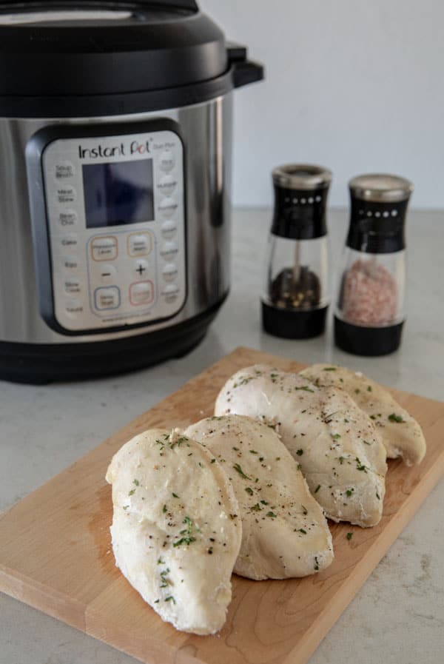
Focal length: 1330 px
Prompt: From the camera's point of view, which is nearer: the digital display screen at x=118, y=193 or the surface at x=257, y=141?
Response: the digital display screen at x=118, y=193

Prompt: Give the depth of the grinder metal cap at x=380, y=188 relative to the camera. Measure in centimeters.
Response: 102.2 cm

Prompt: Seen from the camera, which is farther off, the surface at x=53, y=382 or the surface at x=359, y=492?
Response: the surface at x=53, y=382

